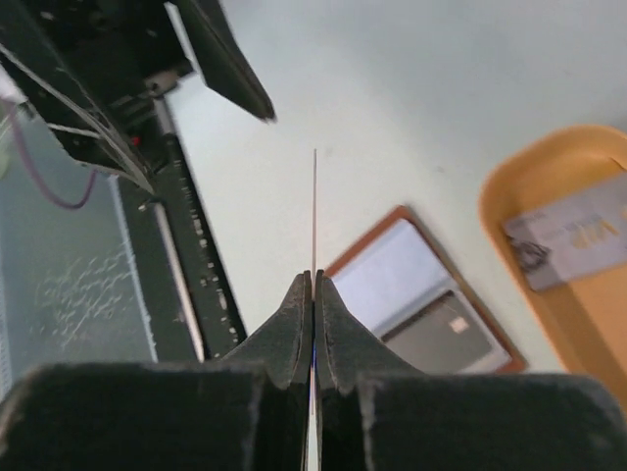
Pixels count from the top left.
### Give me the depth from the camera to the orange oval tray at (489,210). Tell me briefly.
Estimated at 11.7 inches.

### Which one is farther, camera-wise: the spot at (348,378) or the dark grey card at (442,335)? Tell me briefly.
The dark grey card at (442,335) lies farther out.

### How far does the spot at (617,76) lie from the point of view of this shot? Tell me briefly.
The depth is 11.7 inches.

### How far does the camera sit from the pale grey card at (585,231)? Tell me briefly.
Somewhere near 11.4 inches.

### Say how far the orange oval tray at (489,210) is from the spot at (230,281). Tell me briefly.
That's roughly 11.0 inches.

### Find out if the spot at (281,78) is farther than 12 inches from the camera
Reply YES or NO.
YES

